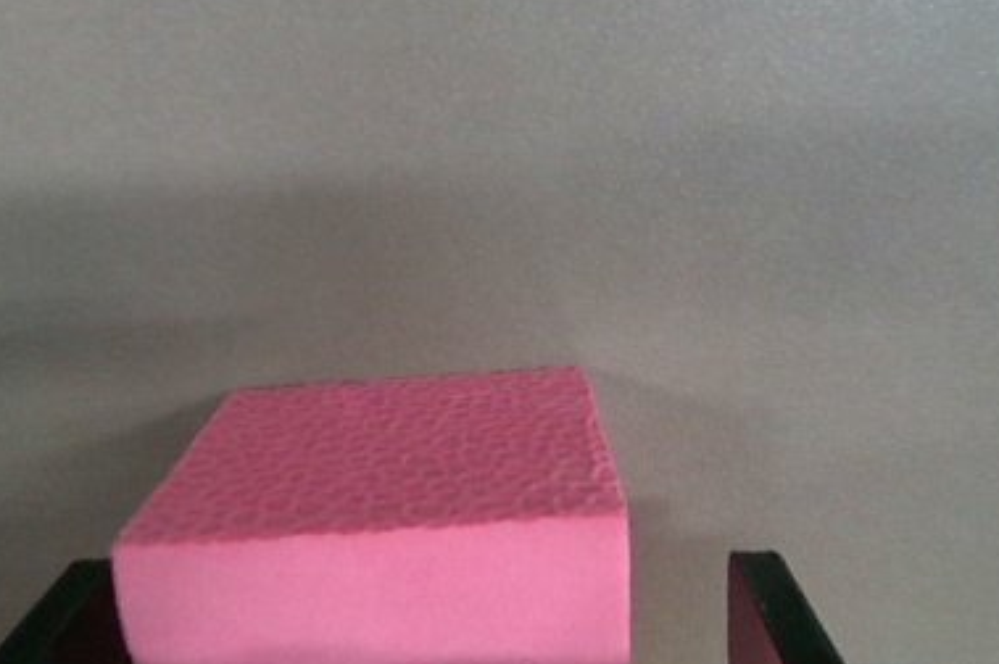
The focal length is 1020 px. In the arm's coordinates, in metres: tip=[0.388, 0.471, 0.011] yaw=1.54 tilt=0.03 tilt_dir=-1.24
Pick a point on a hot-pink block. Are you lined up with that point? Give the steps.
Hot-pink block: at (386, 581)
Going straight down, the gripper lands at: (429, 572)
Gap right in the picture ~ -0.001 m
Gap up in the picture ~ 0.023 m
Picture right, in the arm's axes = (cos(yaw), sin(yaw)) = (cos(1.54), sin(1.54)) = (0.031, 1.000)
Picture up, in the arm's axes = (-sin(yaw), cos(yaw)) = (-1.000, 0.031)
Move = gap right * picture right + gap up * picture up = -0.001 * (0.031, 1.000) + 0.023 * (-1.000, 0.031) = (-0.023, 0.000) m
New position = tip + move = (0.388, 0.471) + (-0.023, 0.000) = (0.365, 0.471) m
Length of the move = sqrt((-0.023)**2 + 0.000**2) = 0.023 m
Lined up (within 0.02 m)? 0.023 >= 0.02, so no
